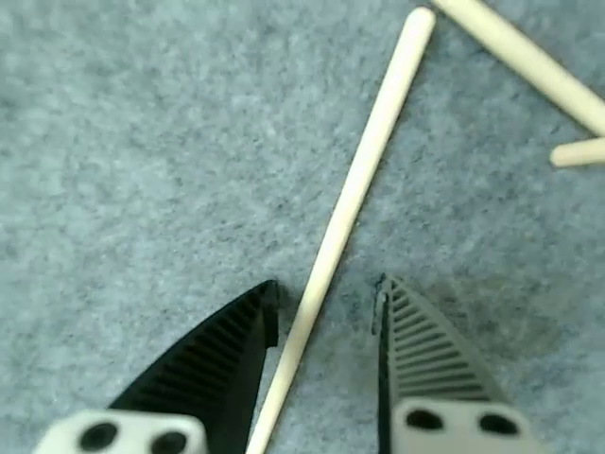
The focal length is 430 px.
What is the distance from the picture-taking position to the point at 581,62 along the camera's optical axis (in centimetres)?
9.1

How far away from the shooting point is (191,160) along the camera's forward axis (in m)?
0.098

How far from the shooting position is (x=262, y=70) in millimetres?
89

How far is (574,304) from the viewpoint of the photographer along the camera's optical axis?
124 mm

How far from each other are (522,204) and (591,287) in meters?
0.037

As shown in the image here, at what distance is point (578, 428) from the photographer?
15.4cm

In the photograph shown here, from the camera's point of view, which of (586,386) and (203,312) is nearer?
(203,312)

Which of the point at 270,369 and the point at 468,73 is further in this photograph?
the point at 270,369

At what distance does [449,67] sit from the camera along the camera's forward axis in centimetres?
9.1

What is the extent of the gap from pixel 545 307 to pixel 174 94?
0.115 m

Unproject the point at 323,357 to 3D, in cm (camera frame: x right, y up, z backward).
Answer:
(0.6, -4.0, -13.0)

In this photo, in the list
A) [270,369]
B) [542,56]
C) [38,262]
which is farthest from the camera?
[270,369]

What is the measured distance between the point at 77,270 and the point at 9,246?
17 mm

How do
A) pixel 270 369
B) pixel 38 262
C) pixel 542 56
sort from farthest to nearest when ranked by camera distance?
pixel 270 369 > pixel 38 262 > pixel 542 56

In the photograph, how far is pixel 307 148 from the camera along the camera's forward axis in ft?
0.319

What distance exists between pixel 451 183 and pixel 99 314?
0.099 meters

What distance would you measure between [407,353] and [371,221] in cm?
3.3

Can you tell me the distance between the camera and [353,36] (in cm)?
8.7

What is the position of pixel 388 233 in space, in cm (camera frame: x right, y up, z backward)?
(2.2, -0.2, -10.9)

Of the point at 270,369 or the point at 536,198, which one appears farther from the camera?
the point at 270,369

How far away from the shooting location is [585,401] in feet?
0.479

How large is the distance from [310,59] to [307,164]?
0.90 inches

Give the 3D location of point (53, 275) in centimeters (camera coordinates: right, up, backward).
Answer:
(-6.4, -1.3, -11.1)
